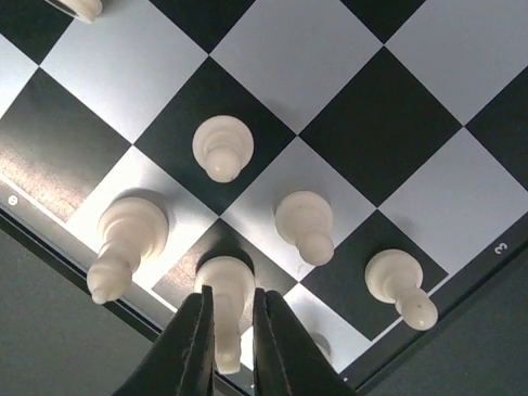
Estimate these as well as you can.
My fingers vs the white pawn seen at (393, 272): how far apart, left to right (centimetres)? Right by 4.5 centimetres.
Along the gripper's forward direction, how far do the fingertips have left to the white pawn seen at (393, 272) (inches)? 0.9 inches.
